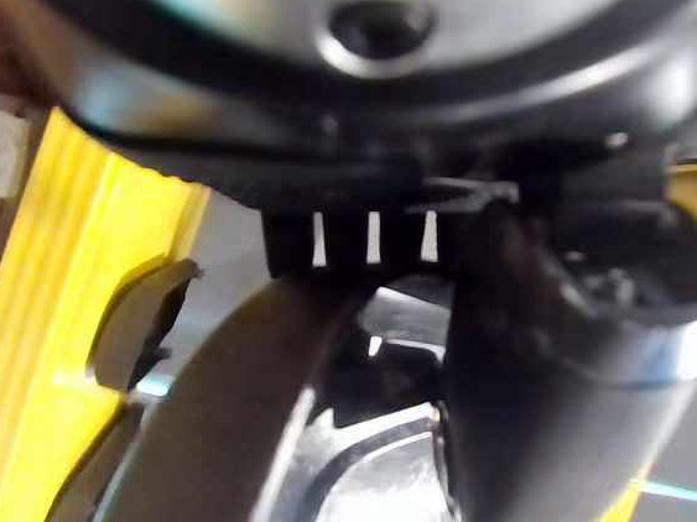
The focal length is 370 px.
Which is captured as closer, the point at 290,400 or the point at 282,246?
the point at 290,400

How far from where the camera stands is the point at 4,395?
303 millimetres

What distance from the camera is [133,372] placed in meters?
0.407

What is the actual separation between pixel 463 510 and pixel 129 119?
0.267 ft

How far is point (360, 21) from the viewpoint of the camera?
4.3 cm

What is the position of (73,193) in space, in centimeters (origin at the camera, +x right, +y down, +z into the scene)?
(-19.3, -4.7, 28.3)

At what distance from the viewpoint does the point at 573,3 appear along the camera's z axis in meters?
0.039

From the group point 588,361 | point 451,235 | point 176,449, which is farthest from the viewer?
point 451,235

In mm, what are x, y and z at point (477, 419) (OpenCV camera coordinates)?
(21, 26, 58)

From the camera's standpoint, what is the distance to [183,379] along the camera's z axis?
73mm

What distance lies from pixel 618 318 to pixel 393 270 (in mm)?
62

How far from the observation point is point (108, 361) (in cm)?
40.4

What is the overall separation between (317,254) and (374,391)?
0.053 meters

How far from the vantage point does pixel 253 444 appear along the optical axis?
0.197ft

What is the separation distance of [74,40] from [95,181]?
284mm

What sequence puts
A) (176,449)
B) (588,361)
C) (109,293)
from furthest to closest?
(109,293) > (176,449) > (588,361)

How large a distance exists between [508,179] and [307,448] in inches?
2.22

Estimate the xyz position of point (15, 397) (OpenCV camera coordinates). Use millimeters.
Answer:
(-260, 108, 305)

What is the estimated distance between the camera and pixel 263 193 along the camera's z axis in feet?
0.217

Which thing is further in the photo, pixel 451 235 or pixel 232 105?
pixel 451 235

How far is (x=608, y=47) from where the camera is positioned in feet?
0.131

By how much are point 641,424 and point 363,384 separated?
0.049 metres

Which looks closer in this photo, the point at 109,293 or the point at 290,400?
the point at 290,400
